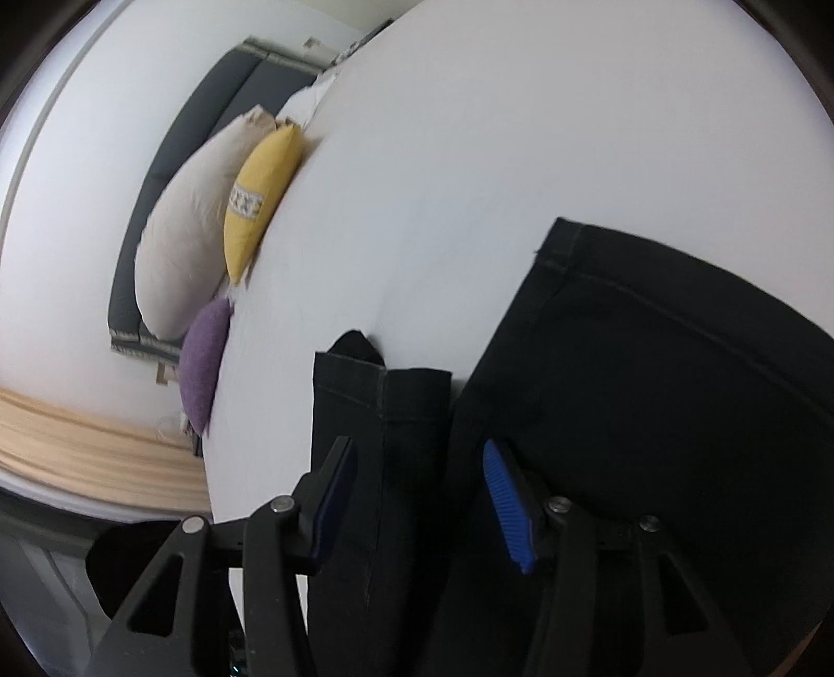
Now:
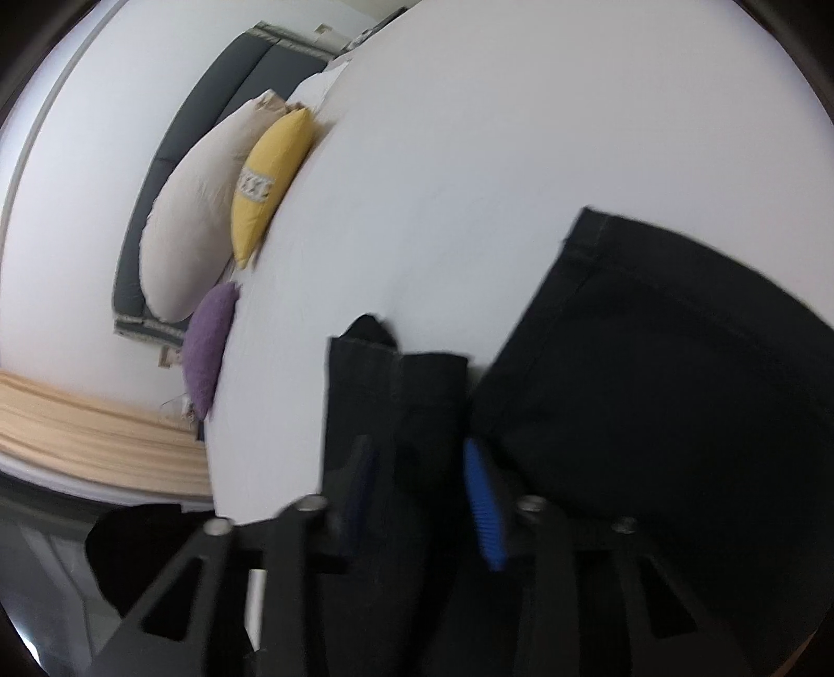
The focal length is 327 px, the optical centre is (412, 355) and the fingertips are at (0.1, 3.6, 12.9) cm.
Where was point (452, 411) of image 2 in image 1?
[434, 425]
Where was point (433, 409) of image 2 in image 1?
[417, 423]
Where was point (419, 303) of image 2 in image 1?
[405, 316]
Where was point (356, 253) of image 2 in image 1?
[344, 269]
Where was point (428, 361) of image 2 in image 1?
[412, 376]
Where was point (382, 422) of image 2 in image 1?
[368, 435]
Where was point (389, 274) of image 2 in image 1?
[376, 288]
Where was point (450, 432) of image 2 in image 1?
[431, 444]
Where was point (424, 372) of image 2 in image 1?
[408, 387]
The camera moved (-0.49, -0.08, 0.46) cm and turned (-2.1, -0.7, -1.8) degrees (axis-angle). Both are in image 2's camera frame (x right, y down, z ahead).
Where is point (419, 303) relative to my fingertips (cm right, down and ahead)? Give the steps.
In image 1: (405, 316)
Lens distortion: small
With the camera's turn undone = (405, 316) rotated by (2.1, 0.7, 1.8) degrees = (410, 304)
Shift in x = 410 - 419 = -9 px, too small to triangulate
Estimated depth ≈ 19.3 cm
Right of the camera = (x - centre x) × depth / focal length = (419 - 412) × 19.3 / 327 = 0.4 cm
Down from the camera = (y - centre y) × depth / focal length = (303 - 355) × 19.3 / 327 = -3.1 cm
From the fingertips = (right, down, depth) - fingertips = (0.4, -3.1, 19.3) - (0.1, 3.6, 12.9) = (0.3, -6.7, 6.4) cm
Would the fingertips close on that exact spot? no
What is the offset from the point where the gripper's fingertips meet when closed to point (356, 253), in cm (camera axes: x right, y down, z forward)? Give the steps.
In image 1: (344, 269)
Lens distortion: small
With the camera's turn undone = (344, 269) rotated by (2.1, 0.7, 1.8) degrees = (350, 254)
Shift in x = 350 - 356 = -6 px, too small to triangulate
Estimated depth ≈ 27.3 cm
Right of the camera ≈ -4.9 cm
Down from the camera ≈ -8.9 cm
From the fingertips = (right, down, depth) - fingertips = (-4.9, -8.9, 27.3) - (0.1, 3.6, 12.9) = (-5.0, -12.5, 14.4) cm
Would the fingertips close on that exact spot? no
